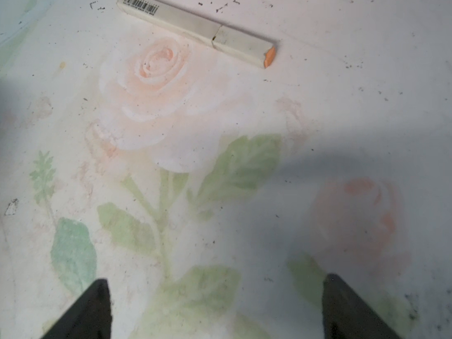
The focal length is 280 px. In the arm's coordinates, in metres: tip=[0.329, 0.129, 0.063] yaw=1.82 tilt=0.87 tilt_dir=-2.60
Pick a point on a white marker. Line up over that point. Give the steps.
White marker: at (196, 29)
Spot straight below the gripper: (243, 272)
Offset right in the picture: about -0.026 m
Offset up in the picture: about 0.139 m
Picture right, in the arm's axes = (cos(yaw), sin(yaw)) = (cos(1.82), sin(1.82)) = (-0.247, 0.969)
Picture up, in the arm's axes = (-sin(yaw), cos(yaw)) = (-0.969, -0.247)
Move = offset right * picture right + offset up * picture up = -0.026 * (-0.247, 0.969) + 0.139 * (-0.969, -0.247) = (-0.128, -0.060) m
Goal = tip + move = (0.329, 0.129) + (-0.128, -0.060) = (0.201, 0.069) m
Distance to move = sqrt((-0.128)^2 + (-0.060)^2) = 0.141 m
Lined up to begin with (within 0.02 m)? 0.141 >= 0.02, so no
